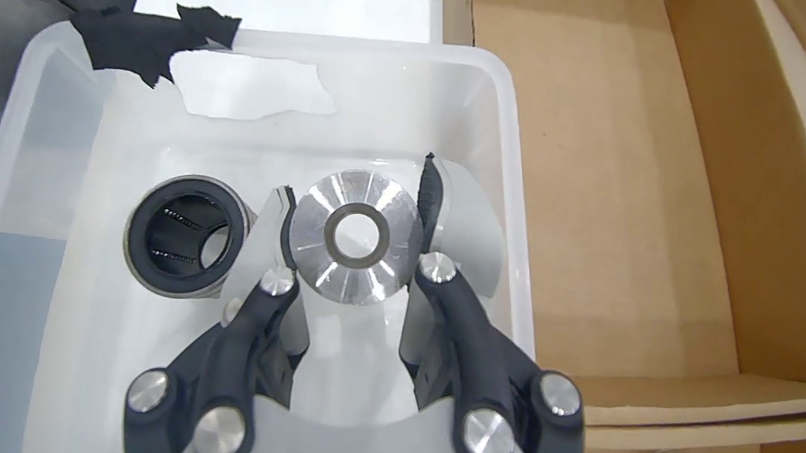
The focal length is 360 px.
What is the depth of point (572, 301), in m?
0.22
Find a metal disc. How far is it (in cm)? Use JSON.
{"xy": [382, 266], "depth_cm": 10.8}
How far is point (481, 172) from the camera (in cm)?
15.8
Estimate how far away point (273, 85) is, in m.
0.17
